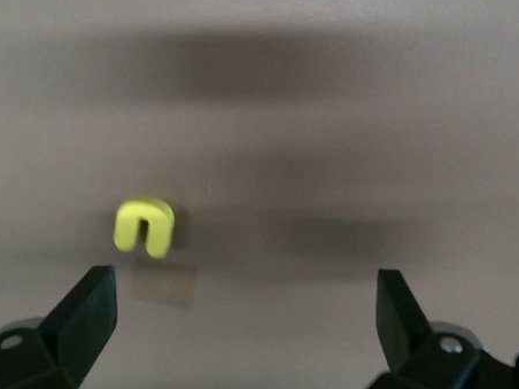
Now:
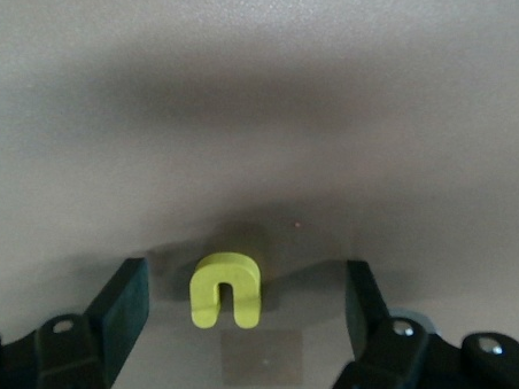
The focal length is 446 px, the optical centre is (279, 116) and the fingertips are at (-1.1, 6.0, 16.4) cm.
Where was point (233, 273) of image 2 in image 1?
[152, 214]
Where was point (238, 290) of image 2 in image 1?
[153, 228]
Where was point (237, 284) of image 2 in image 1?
[153, 223]
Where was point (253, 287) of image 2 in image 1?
[166, 228]
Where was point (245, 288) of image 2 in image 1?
[159, 227]
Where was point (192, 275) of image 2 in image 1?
[119, 208]
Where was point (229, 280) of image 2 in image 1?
[148, 219]
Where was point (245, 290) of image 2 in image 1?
[159, 229]
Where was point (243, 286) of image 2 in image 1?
[159, 225]
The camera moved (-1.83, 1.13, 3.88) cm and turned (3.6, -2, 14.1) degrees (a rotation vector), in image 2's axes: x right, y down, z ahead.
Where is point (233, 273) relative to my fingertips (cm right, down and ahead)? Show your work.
Match in image 1: (152, 214)
Lens distortion: small
Corrected for the turn = (152, 214) rotated by (-3.6, 2, -14.1) degrees = (198, 269)
Parallax in x = 198 - 233 = -35 px
Pixels from centre = 198 - 279 = -81 px
Depth = (focal length · move right - pixels from centre · move ahead) / parallax = (446 · (-1.83) - (-81) · 3.88) / (-35) = (-816.18 - (-314.28)) / (-35) = -501.9 / (-35) = 14.3 cm
Right of the camera = (x - centre x) · depth / focal length = (233 - 279) · 14.3 / 446 = -1.5 cm
Down from the camera = (y - centre y) · depth / focal length = (273 - 116) · 14.3 / 446 = 5.0 cm
From the fingertips = (right, down, depth) - fingertips = (-1.5, 5.0, 14.3) - (-1.1, 6.0, 16.4) = (-0.4, -1.0, -2.1) cm
Between the fingers? maybe
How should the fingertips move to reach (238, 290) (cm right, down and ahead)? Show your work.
Match in image 1: (153, 228)
Lens distortion: small
Corrected for the turn = (153, 228) rotated by (-3.6, 2, -14.1) degrees = (202, 283)
Parallax in x = 202 - 238 = -36 px
Pixels from centre = 202 - 279 = -77 px
Depth = (focal length · move right - pixels from centre · move ahead) / parallax = (446 · (-1.83) - (-77) · 3.88) / (-36) = (-816.18 - (-298.76)) / (-36) = -517.42 / (-36) = 14.4 cm
Right of the camera = (x - centre x) · depth / focal length = (238 - 279) · 14.4 / 446 = -1.3 cm
Down from the camera = (y - centre y) · depth / focal length = (290 - 116) · 14.4 / 446 = 5.6 cm
From the fingertips = (right, down, depth) - fingertips = (-1.3, 5.6, 14.4) - (-1.1, 6.0, 16.4) = (-0.2, -0.4, -2.0) cm
Between the fingers? yes
